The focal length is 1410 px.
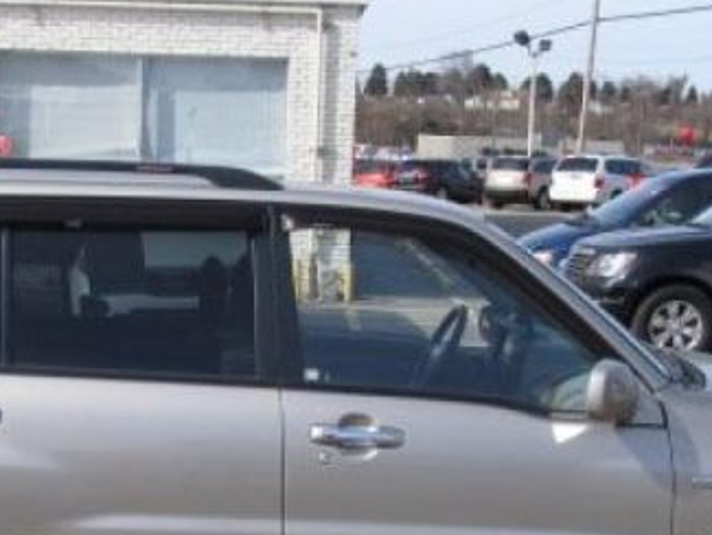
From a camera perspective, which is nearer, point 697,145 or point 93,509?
point 93,509

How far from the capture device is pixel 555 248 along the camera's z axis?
14.9 metres

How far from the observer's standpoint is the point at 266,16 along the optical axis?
1596cm

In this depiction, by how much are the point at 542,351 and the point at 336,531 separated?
78 centimetres

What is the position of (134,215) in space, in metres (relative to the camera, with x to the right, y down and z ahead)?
(-0.62, -0.14, 3.96)

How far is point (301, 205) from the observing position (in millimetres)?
4057

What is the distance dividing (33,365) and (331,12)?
12668mm

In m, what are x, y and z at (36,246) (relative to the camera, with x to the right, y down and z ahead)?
(-0.90, -0.06, 3.92)

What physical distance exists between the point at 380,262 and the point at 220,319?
0.51 m

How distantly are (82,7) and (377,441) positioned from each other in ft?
42.1

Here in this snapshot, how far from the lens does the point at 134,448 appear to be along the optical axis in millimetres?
3726

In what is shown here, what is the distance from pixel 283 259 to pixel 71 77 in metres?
12.6

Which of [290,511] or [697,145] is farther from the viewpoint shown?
[697,145]

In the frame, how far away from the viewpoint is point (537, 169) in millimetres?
42436

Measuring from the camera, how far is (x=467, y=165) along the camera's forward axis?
46829 mm

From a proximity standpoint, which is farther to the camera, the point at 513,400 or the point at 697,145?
the point at 697,145

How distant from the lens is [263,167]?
16.3m

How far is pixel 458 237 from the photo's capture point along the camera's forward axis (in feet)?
13.3

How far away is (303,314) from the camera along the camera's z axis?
394cm

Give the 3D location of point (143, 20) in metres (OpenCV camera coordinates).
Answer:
(-2.38, -2.73, 15.87)

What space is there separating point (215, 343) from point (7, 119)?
12737 mm
